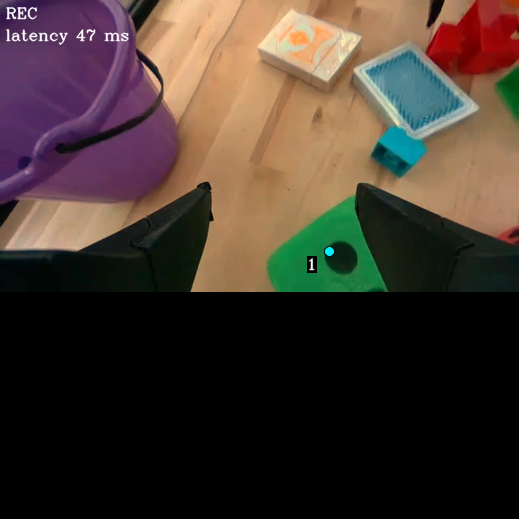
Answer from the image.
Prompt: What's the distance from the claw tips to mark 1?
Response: 6 centimetres

